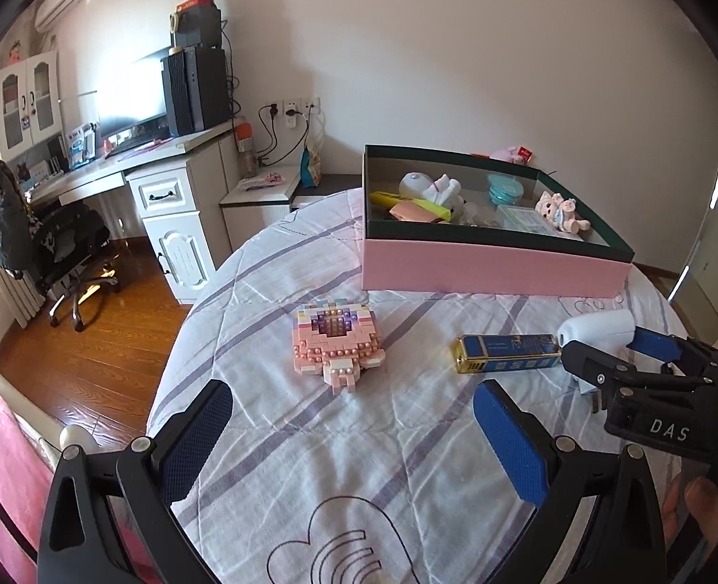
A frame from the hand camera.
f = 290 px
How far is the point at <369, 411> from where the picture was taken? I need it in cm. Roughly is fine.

I'd say 15 centimeters.

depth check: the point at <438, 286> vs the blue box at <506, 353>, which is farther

The point at <438, 286> is more distant.

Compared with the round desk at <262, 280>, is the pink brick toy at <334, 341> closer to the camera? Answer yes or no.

Yes.

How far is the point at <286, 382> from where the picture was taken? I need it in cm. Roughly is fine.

Roughly 16 centimeters.

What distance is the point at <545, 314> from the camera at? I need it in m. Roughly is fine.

Close to 0.21 meters.

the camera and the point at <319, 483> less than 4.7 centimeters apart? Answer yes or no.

No.

